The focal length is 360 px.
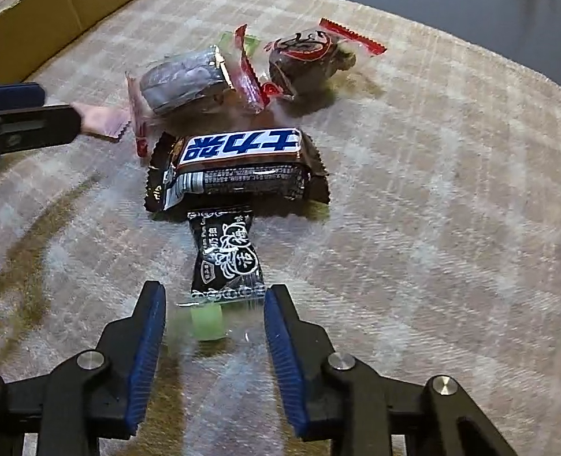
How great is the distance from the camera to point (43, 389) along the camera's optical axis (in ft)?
0.20

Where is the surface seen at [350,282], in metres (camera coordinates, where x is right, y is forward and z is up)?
(0.029, 0.143, -0.022)

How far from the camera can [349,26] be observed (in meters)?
0.23

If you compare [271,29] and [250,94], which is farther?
[271,29]

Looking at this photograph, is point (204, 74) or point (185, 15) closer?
point (204, 74)

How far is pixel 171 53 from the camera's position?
213mm

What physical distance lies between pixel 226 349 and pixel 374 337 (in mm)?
57

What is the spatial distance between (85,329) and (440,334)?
0.477 feet

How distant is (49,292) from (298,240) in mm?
113

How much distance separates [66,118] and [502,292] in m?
0.21

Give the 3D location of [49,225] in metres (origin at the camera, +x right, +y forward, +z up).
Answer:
(-0.111, 0.147, 0.000)

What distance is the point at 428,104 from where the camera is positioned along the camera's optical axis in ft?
0.64

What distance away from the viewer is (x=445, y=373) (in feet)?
0.41

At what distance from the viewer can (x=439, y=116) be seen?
189 mm

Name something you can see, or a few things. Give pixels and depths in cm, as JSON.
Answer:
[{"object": "blue-and-white label", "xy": [242, 144], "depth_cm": 15.0}, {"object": "little translucent green sweet", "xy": [208, 322], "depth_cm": 12.3}]

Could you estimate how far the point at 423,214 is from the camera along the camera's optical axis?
159 millimetres

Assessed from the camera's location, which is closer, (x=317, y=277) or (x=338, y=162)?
(x=317, y=277)

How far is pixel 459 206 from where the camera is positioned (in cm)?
16.2
